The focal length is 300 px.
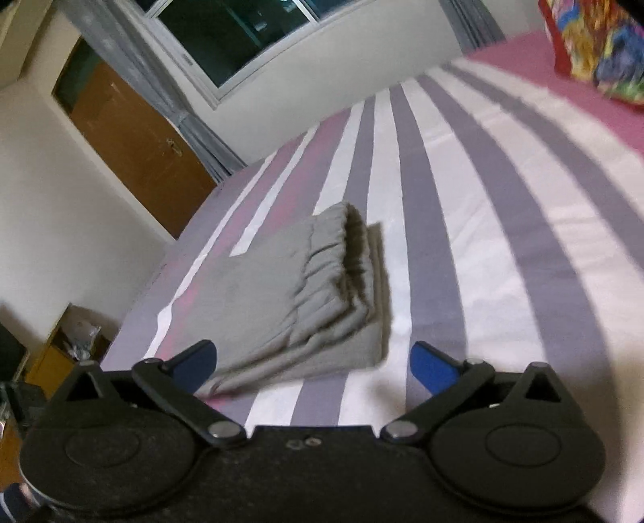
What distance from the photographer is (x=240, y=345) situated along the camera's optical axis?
11.86 inches

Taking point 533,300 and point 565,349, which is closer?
point 565,349

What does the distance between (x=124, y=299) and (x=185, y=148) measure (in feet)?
4.140

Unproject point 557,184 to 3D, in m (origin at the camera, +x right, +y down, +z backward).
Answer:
(0.253, -0.093, -0.222)

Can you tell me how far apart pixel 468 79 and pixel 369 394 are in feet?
2.463

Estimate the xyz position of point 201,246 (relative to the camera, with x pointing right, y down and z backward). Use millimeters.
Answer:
(-318, -78, -802)

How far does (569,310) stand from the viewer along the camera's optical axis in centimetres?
15.4

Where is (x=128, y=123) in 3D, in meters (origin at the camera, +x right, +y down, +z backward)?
(-1.429, -1.162, -1.757)

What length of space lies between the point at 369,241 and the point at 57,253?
2.305 m

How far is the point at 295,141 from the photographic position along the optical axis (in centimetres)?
107.5

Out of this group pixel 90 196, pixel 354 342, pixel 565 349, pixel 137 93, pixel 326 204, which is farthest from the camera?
pixel 90 196

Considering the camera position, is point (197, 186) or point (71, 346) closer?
point (71, 346)

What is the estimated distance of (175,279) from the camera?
747 mm

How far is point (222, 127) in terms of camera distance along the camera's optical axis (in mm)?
1807

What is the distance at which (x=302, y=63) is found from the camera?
4.829 feet

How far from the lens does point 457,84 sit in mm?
569

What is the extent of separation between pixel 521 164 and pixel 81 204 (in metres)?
2.674

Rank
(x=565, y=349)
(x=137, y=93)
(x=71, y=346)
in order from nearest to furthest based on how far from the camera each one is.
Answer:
(x=565, y=349)
(x=71, y=346)
(x=137, y=93)

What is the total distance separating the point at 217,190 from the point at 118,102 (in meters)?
1.426

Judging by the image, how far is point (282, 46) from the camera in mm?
1424

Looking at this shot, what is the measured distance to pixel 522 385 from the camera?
66 mm

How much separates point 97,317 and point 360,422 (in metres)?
2.278

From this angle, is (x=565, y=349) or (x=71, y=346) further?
(x=71, y=346)
